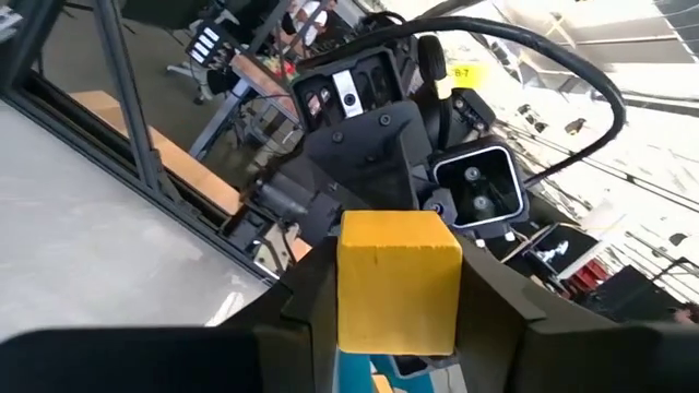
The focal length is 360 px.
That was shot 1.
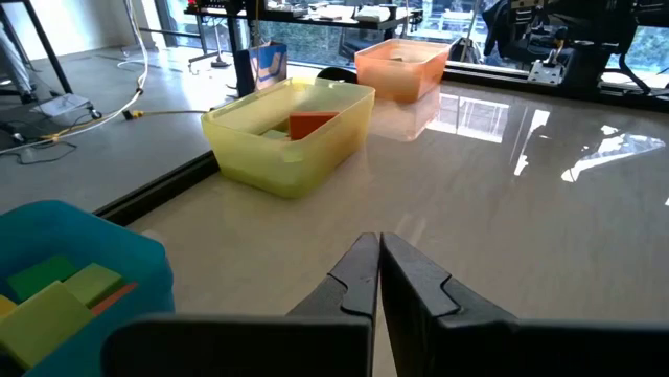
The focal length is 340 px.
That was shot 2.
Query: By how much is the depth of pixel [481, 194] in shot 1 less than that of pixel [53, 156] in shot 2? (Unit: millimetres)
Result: 1969
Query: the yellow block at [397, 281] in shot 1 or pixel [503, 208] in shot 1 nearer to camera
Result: yellow block at [397, 281] in shot 1
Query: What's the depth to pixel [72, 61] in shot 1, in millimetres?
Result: 542
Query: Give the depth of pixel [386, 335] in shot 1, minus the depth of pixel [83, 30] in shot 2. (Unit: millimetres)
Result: -3602
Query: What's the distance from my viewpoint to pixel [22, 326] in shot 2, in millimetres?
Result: 161
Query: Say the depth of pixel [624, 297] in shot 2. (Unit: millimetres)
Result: 242
